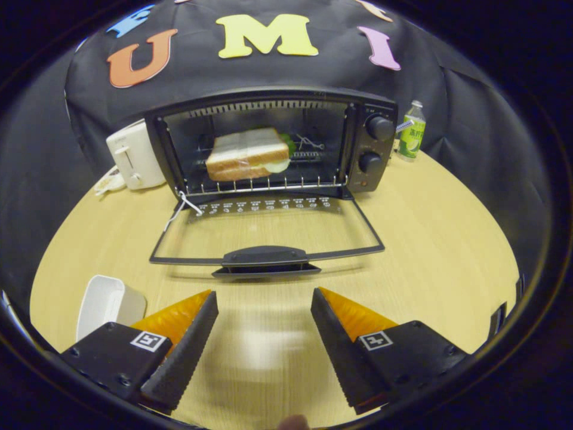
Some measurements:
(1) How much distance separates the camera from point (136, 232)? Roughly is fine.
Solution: approximately 9 inches
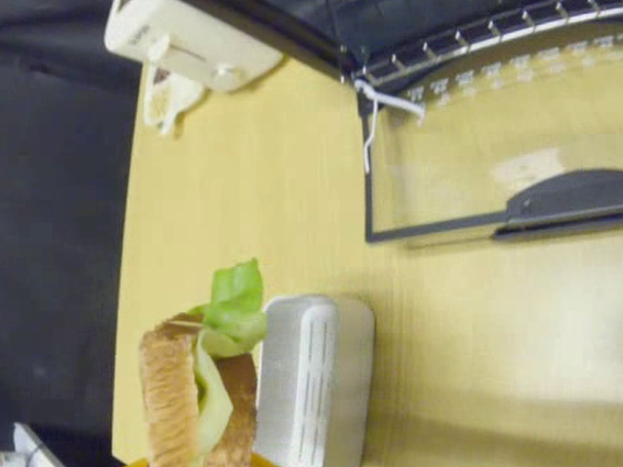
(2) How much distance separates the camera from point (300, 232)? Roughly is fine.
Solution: approximately 15 inches
